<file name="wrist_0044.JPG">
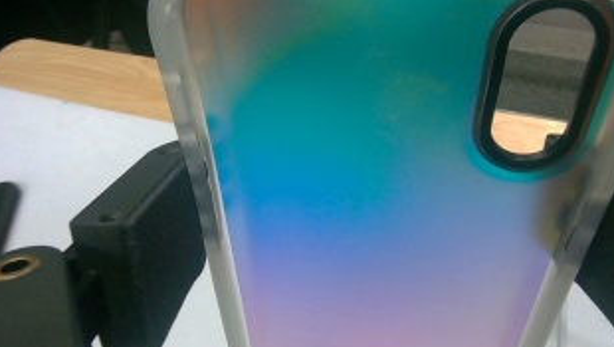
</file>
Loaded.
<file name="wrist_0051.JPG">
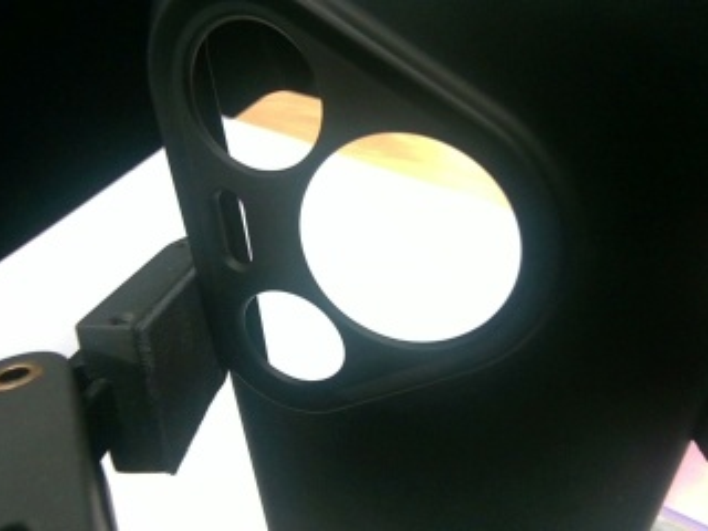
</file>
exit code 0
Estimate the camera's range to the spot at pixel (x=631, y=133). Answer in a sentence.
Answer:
The camera is separated from the spot at pixel (x=631, y=133) by 5.8 cm.
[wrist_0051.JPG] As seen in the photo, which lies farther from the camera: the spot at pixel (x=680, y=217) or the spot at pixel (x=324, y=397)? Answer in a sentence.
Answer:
Of the spot at pixel (x=680, y=217) and the spot at pixel (x=324, y=397), the one sitting further away is the spot at pixel (x=324, y=397).
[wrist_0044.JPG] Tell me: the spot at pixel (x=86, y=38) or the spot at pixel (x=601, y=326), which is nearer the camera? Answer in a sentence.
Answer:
For the spot at pixel (x=86, y=38) versus the spot at pixel (x=601, y=326), closer to the camera is the spot at pixel (x=601, y=326).
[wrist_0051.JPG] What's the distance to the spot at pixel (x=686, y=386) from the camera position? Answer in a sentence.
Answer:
The z-distance from the camera to the spot at pixel (x=686, y=386) is 7.0 cm.
